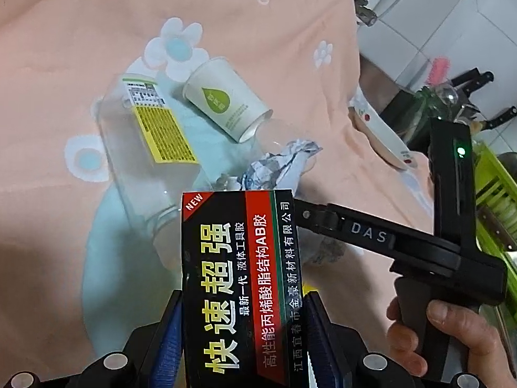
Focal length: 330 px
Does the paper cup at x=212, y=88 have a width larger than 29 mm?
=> Yes
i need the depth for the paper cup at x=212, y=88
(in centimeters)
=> 31.5 cm
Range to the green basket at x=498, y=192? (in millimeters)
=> 508 mm
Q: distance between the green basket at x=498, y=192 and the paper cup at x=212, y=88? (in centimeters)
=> 58.5 cm
